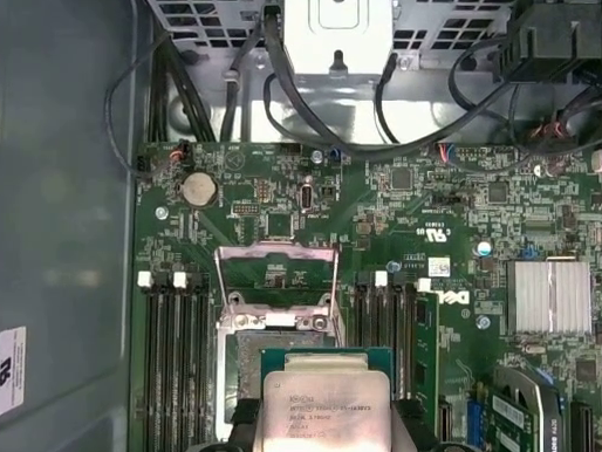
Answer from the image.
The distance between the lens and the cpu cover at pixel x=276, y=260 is 28.0 cm.
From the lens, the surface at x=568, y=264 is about 26.9 cm away.
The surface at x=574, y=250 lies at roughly 27.7 cm from the camera.
